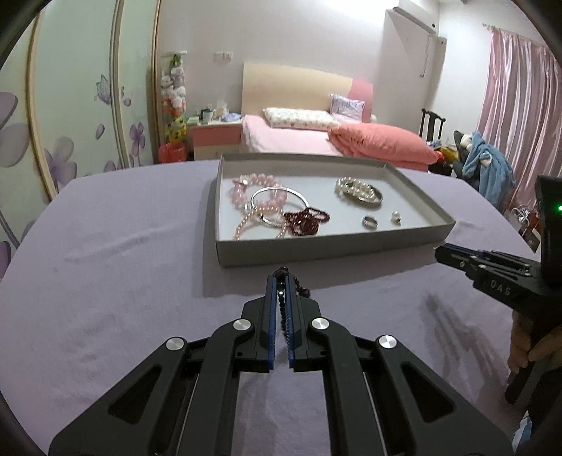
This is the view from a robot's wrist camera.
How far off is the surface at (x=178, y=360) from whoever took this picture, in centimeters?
5.5
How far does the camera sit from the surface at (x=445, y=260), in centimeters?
17.1
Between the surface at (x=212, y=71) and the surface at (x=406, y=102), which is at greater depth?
surface at (x=406, y=102)
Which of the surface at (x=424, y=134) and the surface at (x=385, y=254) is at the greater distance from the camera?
surface at (x=424, y=134)
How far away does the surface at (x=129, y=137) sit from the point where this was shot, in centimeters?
119.8
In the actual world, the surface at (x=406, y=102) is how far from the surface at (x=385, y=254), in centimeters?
307.3
